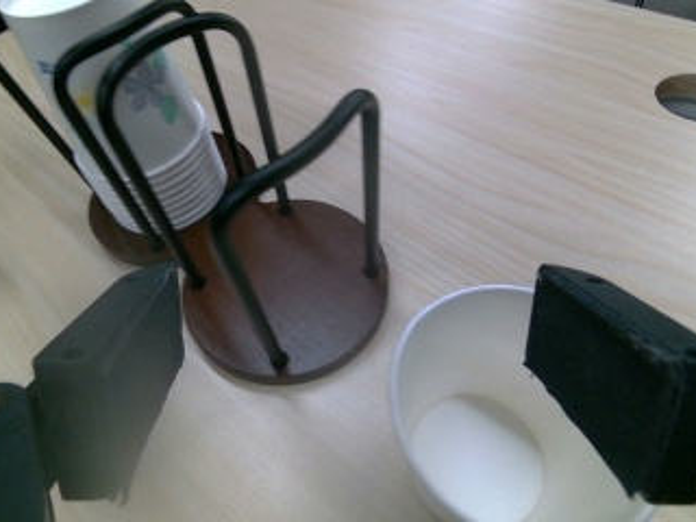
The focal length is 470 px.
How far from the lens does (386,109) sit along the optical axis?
1.081 feet

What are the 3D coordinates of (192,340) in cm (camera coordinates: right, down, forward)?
(-7.9, 4.1, 23.6)

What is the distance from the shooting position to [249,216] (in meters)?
0.266

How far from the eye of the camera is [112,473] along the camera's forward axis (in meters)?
0.066

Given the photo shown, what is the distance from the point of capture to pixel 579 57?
34.7cm

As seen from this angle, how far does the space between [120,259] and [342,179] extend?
5.53 inches

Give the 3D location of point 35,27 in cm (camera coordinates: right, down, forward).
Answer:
(-12.1, -9.1, 17.3)

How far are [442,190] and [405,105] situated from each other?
8.2cm

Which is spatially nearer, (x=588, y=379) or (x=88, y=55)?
(x=588, y=379)

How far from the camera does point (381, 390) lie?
0.217 meters

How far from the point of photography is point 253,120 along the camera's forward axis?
1.097 feet

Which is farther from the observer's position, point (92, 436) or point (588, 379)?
point (588, 379)

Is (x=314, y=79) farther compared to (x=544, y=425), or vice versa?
(x=314, y=79)

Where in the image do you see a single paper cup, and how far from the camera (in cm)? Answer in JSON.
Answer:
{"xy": [488, 409], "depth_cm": 21.0}

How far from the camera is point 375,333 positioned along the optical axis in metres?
0.233

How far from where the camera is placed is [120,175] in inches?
8.75

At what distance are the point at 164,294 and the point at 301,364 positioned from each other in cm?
13.6
